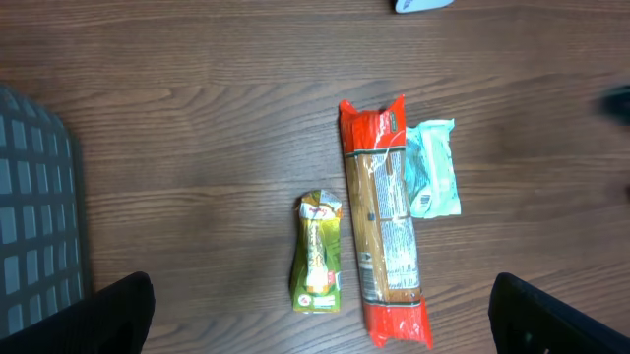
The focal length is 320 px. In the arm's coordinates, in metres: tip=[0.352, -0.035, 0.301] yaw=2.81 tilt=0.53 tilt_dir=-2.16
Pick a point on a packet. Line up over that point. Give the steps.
Packet: at (372, 129)
Spot straight below the gripper: (278, 218)
Gap right in the image ~ 0.105 m
Gap up in the image ~ 0.106 m
Image right, in the arm's axes = (cos(yaw), sin(yaw)) = (cos(2.81), sin(2.81)) = (-0.946, 0.326)
Image up, in the arm's axes = (-sin(yaw), cos(yaw)) = (-0.326, -0.946)
Move = gap right * image right + gap up * image up = 0.105 * (-0.946, 0.326) + 0.106 * (-0.326, -0.946) = (-0.134, -0.066) m
Goal = tip + move = (0.352, -0.035) + (-0.134, -0.066) = (0.218, -0.101) m
Distance to move = sqrt((-0.134)**2 + (-0.066)**2) = 0.149 m
Lined up before moving (within 0.02 m)? 0.149 >= 0.02, so no
